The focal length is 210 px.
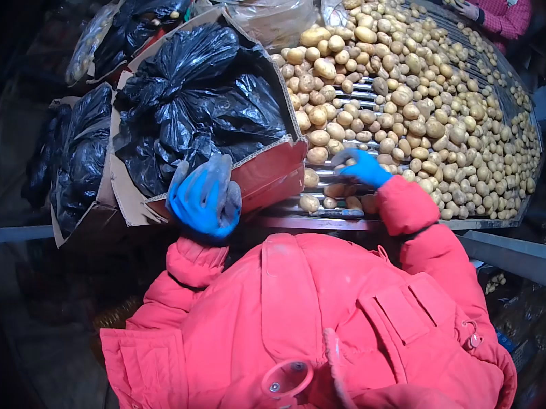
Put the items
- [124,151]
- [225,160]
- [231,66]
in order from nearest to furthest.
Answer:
1. [225,160]
2. [231,66]
3. [124,151]

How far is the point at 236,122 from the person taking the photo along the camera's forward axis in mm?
298

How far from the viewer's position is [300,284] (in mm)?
193

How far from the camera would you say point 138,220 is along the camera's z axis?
0.30 m

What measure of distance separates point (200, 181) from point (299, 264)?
0.15 m

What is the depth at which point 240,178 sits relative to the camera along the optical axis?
0.28 m

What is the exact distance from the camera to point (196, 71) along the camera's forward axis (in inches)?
11.21

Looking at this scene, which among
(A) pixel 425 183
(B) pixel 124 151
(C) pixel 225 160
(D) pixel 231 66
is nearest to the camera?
(C) pixel 225 160

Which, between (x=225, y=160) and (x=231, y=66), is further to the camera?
(x=231, y=66)

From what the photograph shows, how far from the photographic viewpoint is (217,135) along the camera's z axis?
0.30 m

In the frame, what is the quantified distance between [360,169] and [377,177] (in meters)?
0.04

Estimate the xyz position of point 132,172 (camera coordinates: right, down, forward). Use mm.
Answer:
(-275, -60, 338)

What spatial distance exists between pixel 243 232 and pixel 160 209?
0.35 m

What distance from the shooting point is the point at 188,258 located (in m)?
0.29

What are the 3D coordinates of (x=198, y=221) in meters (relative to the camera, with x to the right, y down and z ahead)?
(-0.095, 0.021, 0.256)

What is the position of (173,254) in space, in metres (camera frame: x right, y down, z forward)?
(-0.158, 0.078, 0.298)

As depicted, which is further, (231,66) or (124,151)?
(124,151)

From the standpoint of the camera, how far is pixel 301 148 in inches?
11.10

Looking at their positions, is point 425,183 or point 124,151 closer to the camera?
point 124,151

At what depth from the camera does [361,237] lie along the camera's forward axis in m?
1.20

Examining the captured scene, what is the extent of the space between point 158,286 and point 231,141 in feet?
0.87

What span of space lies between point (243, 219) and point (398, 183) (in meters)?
0.34

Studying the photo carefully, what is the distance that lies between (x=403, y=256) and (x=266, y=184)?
11.37 inches
